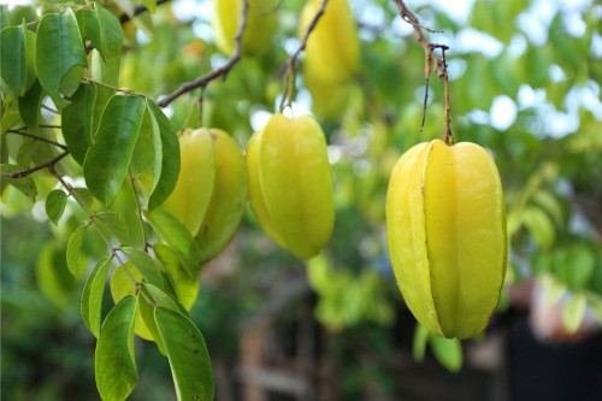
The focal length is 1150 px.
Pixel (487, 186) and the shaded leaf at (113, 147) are 20.6 centimeters apart.
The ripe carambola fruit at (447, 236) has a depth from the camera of 62.9 centimeters.
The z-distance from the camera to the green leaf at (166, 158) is 63.7 centimeters.
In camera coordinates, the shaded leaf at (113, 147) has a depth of 63.4 centimeters.
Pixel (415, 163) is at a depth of 64.2 centimeters.
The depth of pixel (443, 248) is 62.7 centimeters.
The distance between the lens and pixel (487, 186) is 63.2 centimeters.
